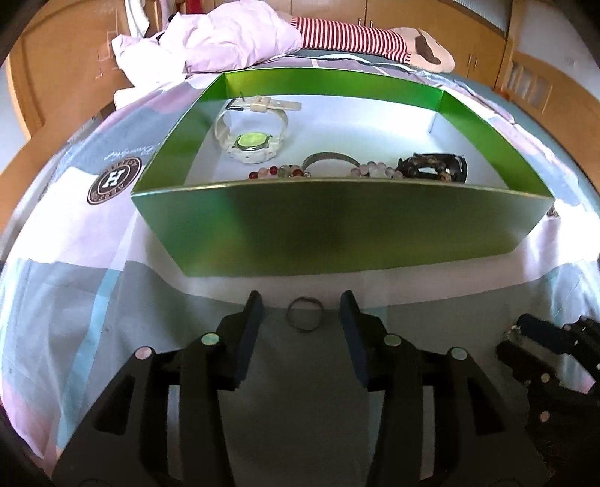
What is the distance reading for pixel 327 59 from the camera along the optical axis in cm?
52.8

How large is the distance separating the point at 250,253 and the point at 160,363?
67mm

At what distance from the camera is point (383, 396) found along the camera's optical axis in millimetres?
93

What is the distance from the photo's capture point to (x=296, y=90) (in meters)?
0.22

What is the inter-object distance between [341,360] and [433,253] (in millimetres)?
85

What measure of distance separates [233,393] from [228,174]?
6.52 inches

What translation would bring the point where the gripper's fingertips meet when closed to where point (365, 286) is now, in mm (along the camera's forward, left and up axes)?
(1, -39, 7)

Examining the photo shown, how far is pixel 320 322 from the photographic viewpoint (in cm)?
11.9

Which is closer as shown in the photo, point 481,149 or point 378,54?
point 481,149

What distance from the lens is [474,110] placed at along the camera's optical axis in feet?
1.24

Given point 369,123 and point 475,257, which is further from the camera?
point 369,123

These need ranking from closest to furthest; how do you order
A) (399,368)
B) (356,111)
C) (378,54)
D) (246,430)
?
(399,368)
(246,430)
(356,111)
(378,54)

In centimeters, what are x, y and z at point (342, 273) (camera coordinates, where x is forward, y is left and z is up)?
(13.6, -2.5, -2.1)

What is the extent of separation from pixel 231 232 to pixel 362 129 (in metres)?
0.22

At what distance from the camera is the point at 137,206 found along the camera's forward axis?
0.259 feet

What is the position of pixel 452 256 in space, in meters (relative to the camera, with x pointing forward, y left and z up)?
(0.134, -0.105, -0.012)

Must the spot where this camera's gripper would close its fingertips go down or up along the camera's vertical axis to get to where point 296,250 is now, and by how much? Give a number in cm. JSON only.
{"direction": "up", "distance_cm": 2.9}

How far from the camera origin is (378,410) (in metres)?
0.09

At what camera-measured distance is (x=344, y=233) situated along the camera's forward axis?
4.08 inches

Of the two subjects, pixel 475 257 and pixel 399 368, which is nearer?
pixel 399 368

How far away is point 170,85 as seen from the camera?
1.078ft

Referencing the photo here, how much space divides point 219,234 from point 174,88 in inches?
16.24

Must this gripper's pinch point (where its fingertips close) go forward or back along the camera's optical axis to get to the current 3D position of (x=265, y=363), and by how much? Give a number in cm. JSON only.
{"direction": "back", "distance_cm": 2.6}

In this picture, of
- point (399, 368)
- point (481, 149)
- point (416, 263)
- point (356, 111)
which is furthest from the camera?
point (356, 111)

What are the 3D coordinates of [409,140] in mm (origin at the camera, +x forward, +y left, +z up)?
(240, -134, 119)

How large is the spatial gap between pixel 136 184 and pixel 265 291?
3.49 inches

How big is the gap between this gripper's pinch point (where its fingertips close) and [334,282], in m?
0.02
